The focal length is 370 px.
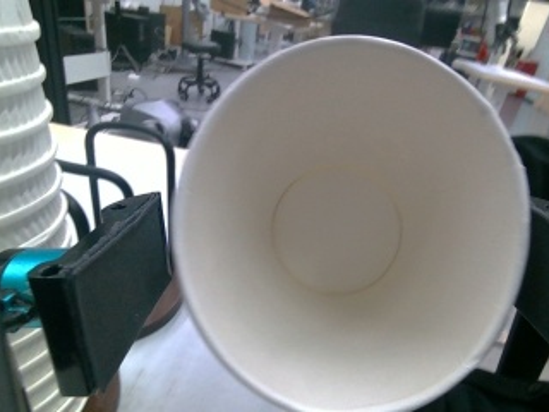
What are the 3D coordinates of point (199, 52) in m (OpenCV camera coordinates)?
(-0.640, -1.326, 3.248)

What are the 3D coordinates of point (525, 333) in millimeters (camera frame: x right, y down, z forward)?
(273, 139, 386)

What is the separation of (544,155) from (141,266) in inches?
13.10

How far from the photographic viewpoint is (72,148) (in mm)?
561

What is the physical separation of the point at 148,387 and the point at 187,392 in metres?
0.025

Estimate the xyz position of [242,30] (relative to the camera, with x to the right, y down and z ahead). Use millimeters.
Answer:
(-338, -1898, 4032)

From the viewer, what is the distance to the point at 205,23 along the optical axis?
12.533 feet

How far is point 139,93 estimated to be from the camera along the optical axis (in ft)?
9.608

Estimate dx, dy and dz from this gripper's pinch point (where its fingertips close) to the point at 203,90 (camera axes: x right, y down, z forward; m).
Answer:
(-0.629, -1.012, 3.154)

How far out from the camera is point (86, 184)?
46.1 cm

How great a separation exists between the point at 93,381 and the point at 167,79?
372.9 cm

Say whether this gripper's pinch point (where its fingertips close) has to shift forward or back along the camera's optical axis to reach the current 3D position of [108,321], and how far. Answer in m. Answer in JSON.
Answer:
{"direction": "back", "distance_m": 0.041}

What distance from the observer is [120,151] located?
1.875ft

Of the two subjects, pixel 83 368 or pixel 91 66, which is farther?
pixel 91 66

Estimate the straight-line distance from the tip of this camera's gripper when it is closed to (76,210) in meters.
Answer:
0.136

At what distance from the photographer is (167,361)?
0.859 feet

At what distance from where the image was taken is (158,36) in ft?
12.370

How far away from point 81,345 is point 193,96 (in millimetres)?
3323

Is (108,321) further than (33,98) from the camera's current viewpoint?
No

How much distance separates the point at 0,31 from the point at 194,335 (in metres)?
0.226

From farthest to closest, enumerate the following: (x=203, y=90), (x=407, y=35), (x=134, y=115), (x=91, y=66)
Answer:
1. (x=203, y=90)
2. (x=91, y=66)
3. (x=134, y=115)
4. (x=407, y=35)

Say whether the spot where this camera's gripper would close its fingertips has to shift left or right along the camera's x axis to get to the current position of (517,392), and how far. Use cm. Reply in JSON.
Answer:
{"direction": "right", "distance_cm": 22.0}

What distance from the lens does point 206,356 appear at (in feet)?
0.883

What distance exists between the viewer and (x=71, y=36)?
8.107 feet

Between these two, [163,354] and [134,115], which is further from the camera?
[134,115]

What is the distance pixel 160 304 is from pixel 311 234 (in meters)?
0.212

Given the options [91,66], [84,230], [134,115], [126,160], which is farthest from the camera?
[91,66]
